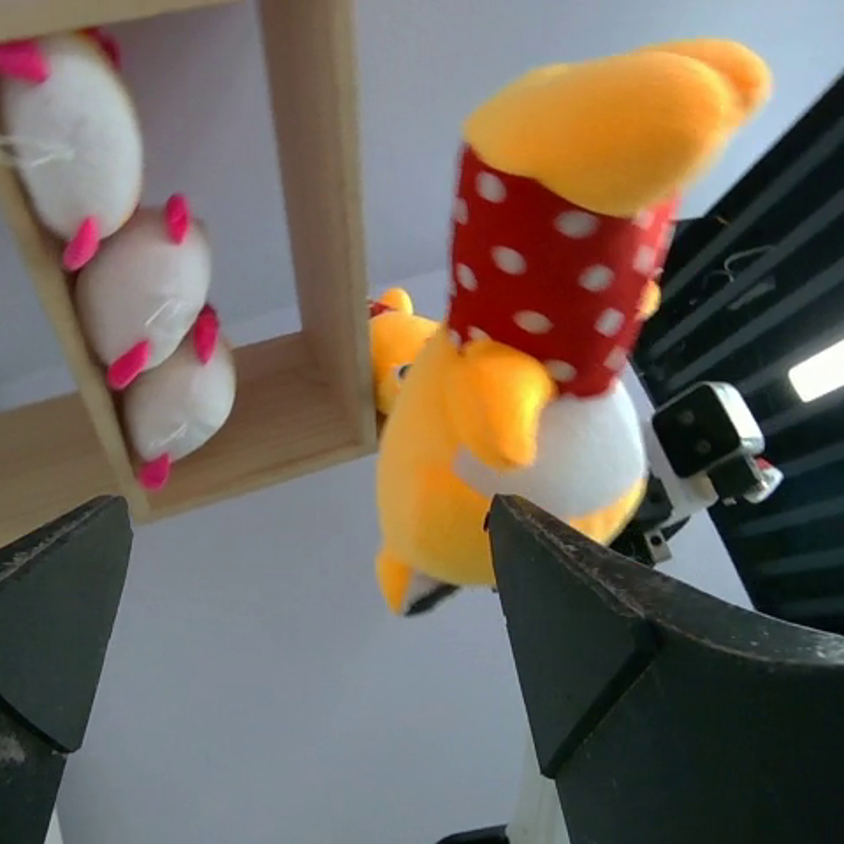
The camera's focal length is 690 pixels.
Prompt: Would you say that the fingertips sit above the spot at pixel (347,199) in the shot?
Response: no

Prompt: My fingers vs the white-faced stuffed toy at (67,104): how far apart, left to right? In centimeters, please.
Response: left by 14.0 cm

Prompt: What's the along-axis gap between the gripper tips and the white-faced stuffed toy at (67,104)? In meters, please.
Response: ~0.294 m

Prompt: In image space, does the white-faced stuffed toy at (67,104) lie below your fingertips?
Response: no

